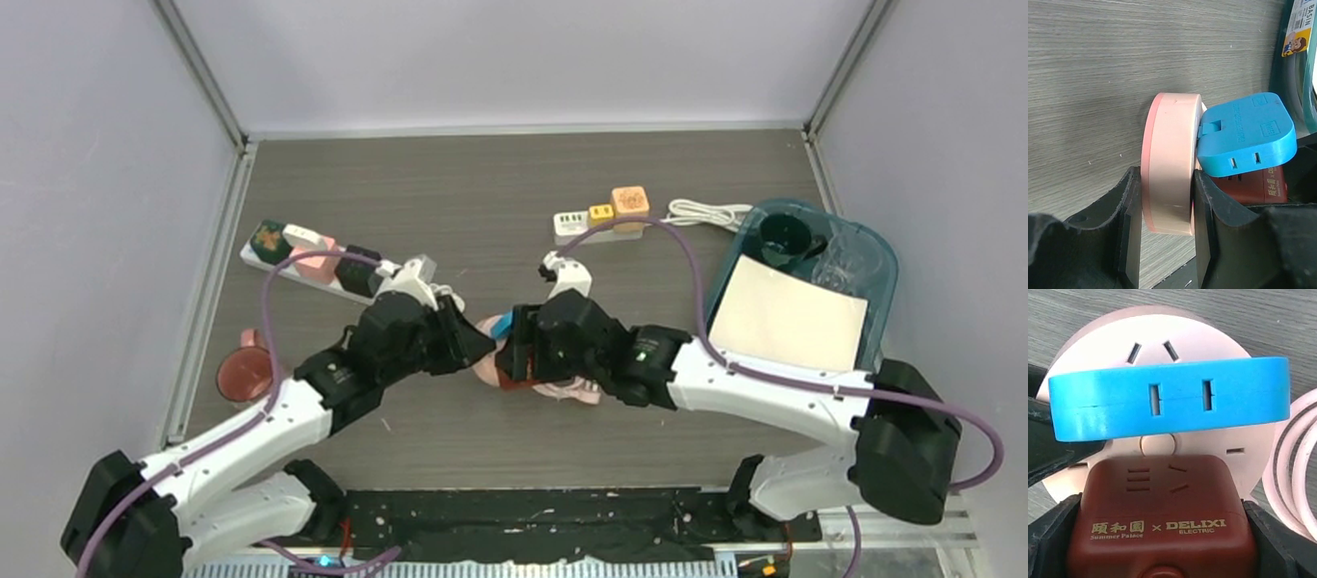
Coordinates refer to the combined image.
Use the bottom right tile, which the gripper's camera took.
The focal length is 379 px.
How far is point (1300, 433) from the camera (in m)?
0.226
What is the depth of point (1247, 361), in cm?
10.8
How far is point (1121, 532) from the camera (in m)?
0.108
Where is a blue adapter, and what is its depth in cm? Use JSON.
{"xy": [1171, 398], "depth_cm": 10.9}
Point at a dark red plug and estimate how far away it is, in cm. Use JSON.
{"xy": [1163, 560], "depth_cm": 10.4}
